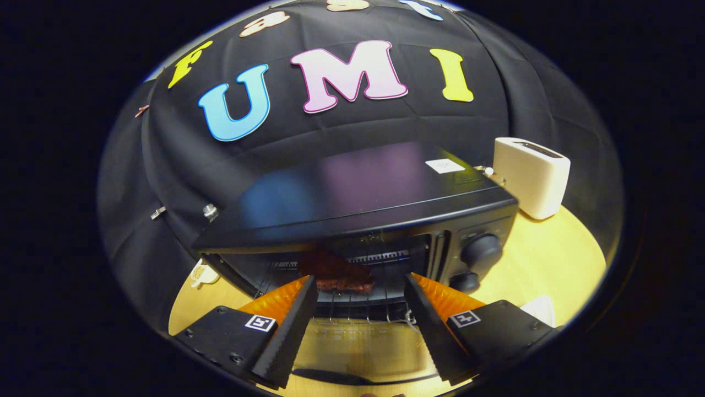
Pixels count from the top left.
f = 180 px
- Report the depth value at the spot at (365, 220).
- 111 mm
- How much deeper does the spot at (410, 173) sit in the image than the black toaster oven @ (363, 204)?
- 28 mm
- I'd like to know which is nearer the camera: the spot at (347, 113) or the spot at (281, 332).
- The spot at (281, 332)
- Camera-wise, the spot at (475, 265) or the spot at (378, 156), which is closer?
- The spot at (475, 265)
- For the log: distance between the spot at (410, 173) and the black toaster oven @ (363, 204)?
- 61 mm
